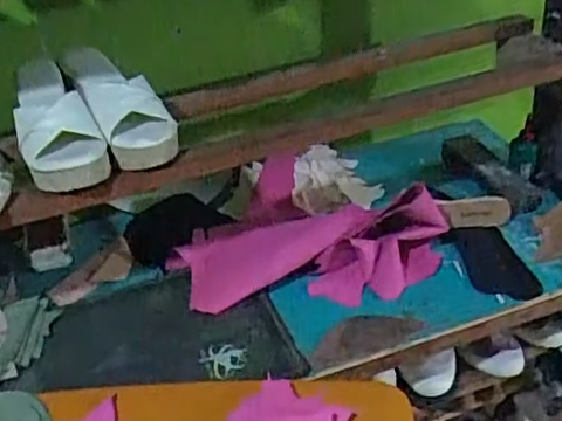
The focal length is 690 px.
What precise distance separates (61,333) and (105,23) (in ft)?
1.52

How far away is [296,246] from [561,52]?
0.43 meters

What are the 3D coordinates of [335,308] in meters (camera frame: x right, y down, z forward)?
(0.075, 0.136, 0.963)

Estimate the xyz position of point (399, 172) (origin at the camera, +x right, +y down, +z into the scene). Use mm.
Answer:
(210, -67, 1230)

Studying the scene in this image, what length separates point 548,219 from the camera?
3.450ft

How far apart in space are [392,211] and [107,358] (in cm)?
43.7

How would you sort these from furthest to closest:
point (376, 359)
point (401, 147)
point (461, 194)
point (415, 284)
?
point (401, 147)
point (461, 194)
point (415, 284)
point (376, 359)

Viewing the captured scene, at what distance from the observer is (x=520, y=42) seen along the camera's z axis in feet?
3.20

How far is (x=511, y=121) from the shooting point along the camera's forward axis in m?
1.22

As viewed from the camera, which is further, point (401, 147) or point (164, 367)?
point (401, 147)

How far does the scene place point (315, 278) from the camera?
0.98 meters

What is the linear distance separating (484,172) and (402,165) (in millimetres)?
141

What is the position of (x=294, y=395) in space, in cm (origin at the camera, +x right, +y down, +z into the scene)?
(1.3, 17.5, 65.5)

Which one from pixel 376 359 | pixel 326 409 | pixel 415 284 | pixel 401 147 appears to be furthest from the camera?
pixel 401 147

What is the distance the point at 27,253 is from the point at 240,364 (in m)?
0.43

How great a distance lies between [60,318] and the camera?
96.7 cm

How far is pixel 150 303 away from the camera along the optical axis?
0.97 meters

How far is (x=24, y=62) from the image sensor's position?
95.0 centimetres

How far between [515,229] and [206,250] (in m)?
0.47

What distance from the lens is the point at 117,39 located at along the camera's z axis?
109.5cm

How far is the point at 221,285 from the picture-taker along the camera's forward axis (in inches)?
38.23

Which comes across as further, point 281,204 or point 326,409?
point 281,204

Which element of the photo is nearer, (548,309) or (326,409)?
(326,409)
